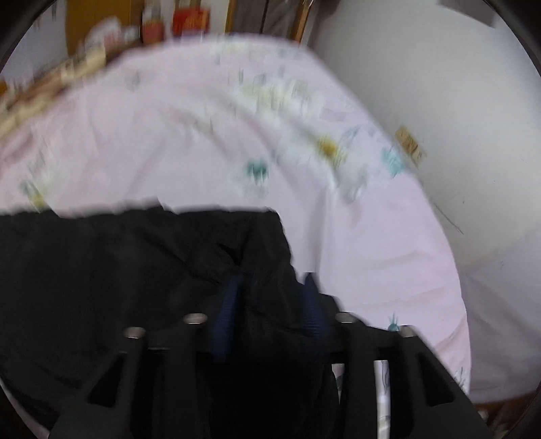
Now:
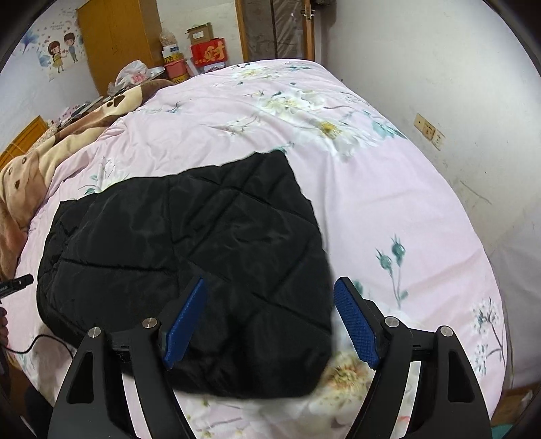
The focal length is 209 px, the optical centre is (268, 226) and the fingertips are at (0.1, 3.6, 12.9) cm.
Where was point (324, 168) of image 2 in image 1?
[320, 211]
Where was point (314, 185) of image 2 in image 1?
[302, 231]
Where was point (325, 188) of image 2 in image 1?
[320, 245]
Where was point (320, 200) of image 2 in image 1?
[310, 256]
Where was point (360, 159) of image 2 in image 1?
[366, 206]
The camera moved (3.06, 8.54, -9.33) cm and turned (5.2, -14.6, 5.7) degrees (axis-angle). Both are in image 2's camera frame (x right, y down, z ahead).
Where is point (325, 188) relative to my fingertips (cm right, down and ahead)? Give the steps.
Match in image 1: (320, 245)
Lens distortion: small
Corrected for the turn = (320, 245) rotated by (-5.2, 14.6, -5.7) degrees = (386, 259)
Disparity in y = 259 − 188 = 71 px
Pixels from centre = 259 − 226 = 33 px
Depth = (focal length × move down − pixels from centre × move ahead) ÷ disparity = (209 × 8.54 − 33 × (-9.33)) ÷ 71 = (1784.86 − (-307.89)) ÷ 71 = 2092.75 ÷ 71 = 29.5 cm
Right of the camera ≈ 8.2 cm
Down from the camera ≈ -5.5 cm
Offset = (right, down, depth) − fingertips = (8.2, -5.5, 29.5) − (0.1, 3.6, 12.9) = (8.1, -9.1, 16.6) cm
Between the fingers? no
